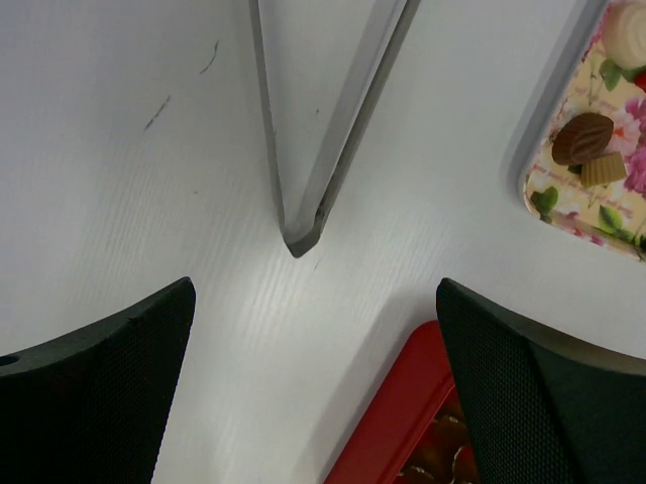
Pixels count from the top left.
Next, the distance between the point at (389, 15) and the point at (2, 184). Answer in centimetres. 23.2cm.
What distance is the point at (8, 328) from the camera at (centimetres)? 23.6cm.
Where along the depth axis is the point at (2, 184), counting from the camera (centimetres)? 21.4cm.
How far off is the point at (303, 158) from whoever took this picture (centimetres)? 23.3cm.
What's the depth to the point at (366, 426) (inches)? 11.1in.
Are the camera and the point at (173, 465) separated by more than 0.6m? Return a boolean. False
